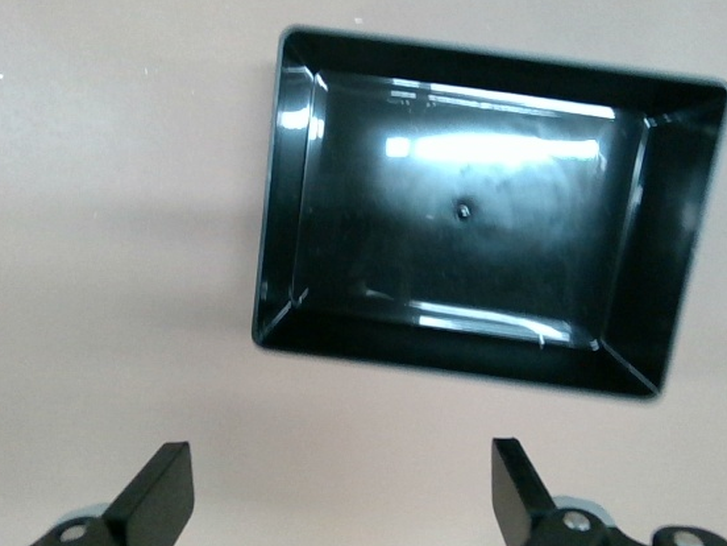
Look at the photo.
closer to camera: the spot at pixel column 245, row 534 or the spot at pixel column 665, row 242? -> the spot at pixel column 665, row 242
